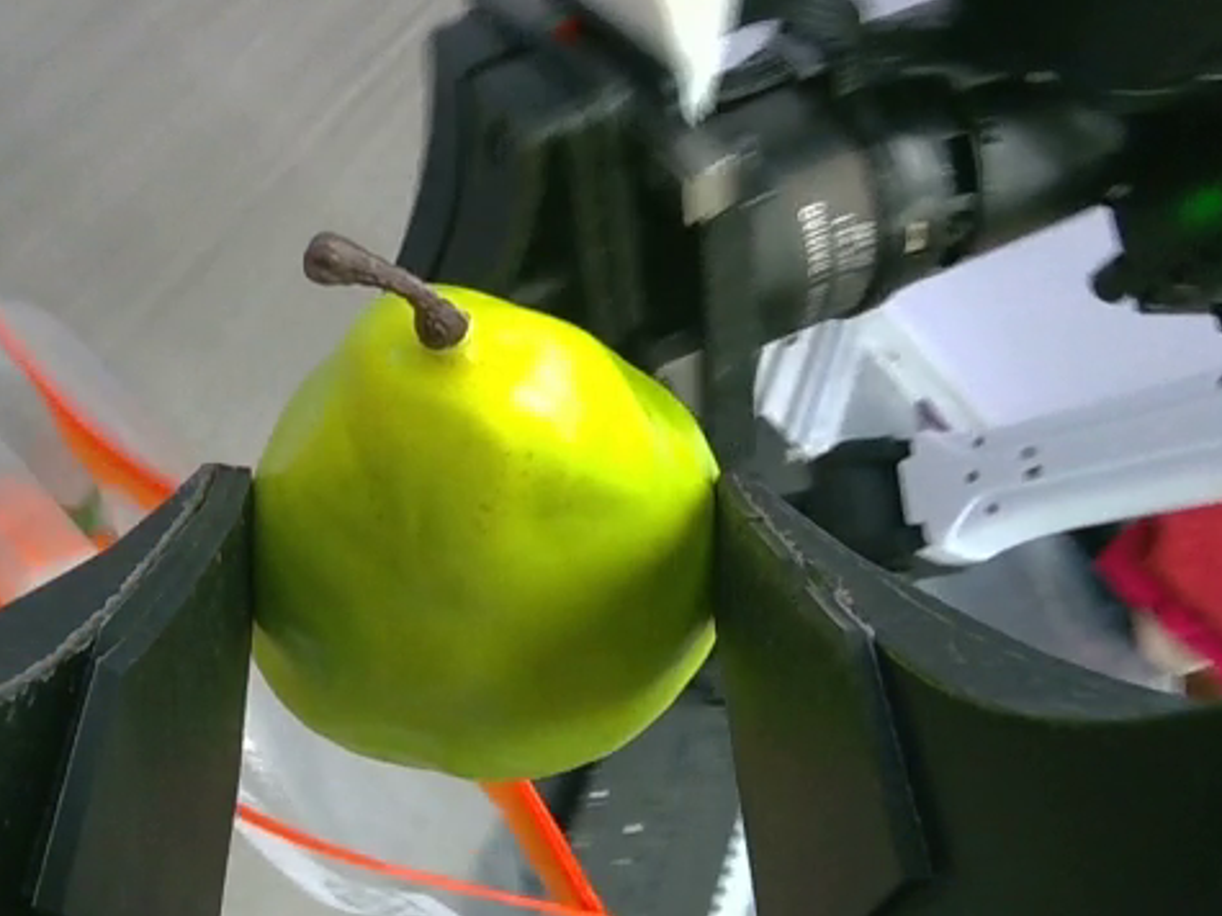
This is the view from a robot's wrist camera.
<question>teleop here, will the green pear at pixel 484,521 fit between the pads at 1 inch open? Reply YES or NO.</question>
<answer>NO</answer>
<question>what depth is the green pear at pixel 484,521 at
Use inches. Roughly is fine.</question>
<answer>5 inches</answer>
